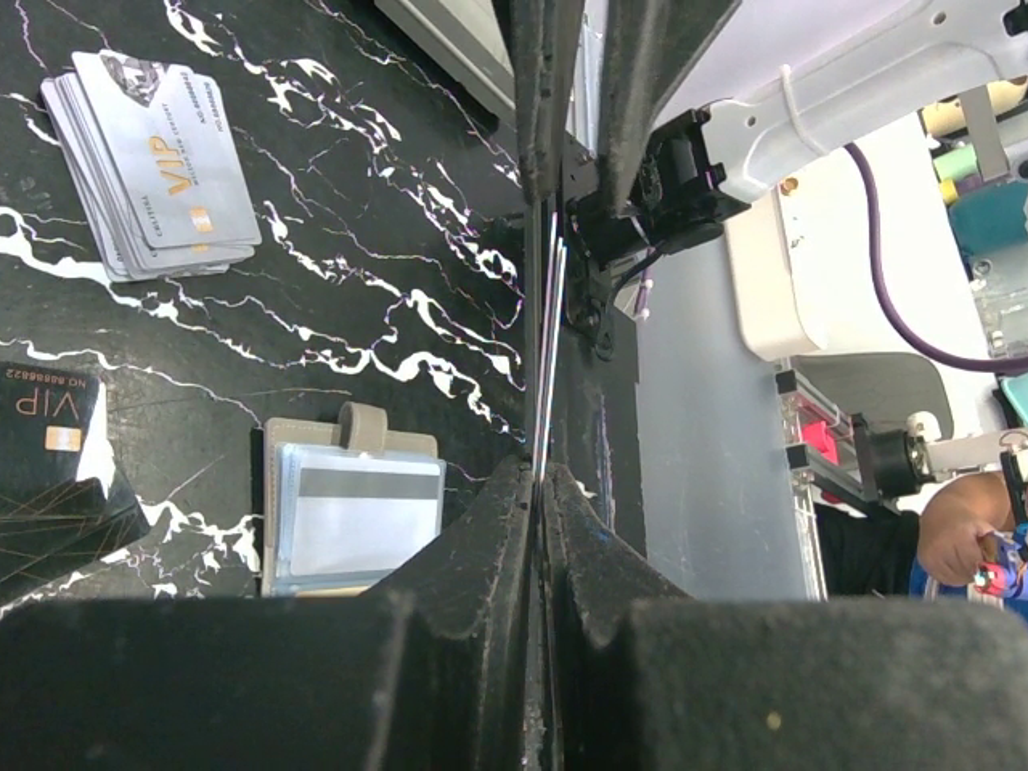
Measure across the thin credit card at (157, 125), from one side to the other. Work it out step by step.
True span ≈ 8.7 cm
Opposite edges: (131, 56), (201, 243)
Span in the image = √((201 - 131)² + (243 - 56)²) = 200 px
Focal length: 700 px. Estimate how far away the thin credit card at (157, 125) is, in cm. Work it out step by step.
Depth = focal length × true span / span in the image = 700 × 8.7 / 200 = 30.4 cm
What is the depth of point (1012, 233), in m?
2.325
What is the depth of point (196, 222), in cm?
30.8
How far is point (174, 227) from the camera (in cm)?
29.9
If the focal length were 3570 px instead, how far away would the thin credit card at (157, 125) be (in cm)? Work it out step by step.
Depth = focal length × true span / span in the image = 3570 × 8.7 / 200 = 155.3 cm
